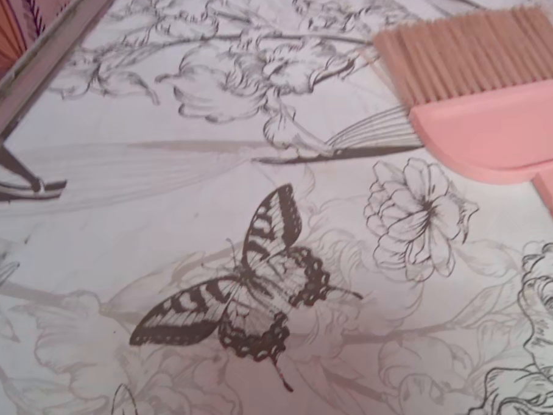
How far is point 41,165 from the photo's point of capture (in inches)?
8.97

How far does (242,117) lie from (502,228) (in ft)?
0.477

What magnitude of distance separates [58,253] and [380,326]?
0.467 feet

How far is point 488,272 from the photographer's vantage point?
0.563 feet

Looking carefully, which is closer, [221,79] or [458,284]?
[458,284]

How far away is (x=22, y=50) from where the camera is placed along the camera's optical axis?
33.5cm

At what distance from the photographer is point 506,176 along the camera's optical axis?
0.624ft

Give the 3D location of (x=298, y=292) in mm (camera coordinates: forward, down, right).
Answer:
(179, 35, 10)

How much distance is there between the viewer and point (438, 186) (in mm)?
198

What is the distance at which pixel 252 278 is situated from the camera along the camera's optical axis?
185 mm

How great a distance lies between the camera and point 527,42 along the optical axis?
0.761 ft

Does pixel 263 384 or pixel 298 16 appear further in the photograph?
pixel 298 16

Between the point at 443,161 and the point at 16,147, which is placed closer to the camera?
the point at 443,161

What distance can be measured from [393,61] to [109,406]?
208 mm

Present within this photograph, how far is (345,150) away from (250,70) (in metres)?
0.075

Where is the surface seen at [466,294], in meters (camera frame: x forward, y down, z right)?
(0.168, 0.036, 0.085)

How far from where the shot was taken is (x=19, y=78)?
0.318m

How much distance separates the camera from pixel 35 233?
8.20 inches

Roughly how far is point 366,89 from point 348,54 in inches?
1.14

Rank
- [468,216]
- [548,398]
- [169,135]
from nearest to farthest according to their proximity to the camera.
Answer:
[548,398]
[468,216]
[169,135]

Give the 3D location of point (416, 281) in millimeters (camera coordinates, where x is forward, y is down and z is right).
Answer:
(174, 31, 63)

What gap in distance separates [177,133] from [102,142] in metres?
0.036

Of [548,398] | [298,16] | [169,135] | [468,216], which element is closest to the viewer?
[548,398]
